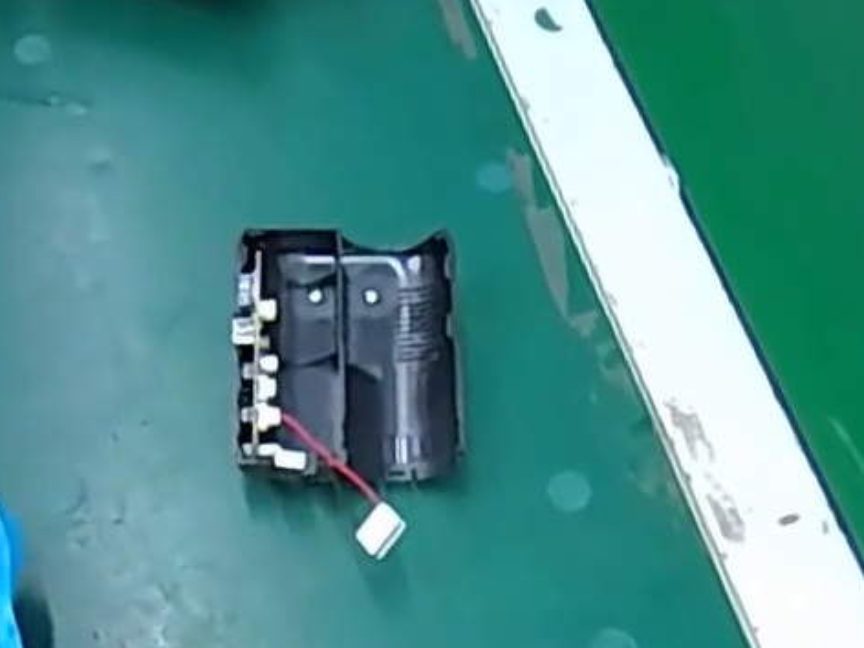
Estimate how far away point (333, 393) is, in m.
0.36
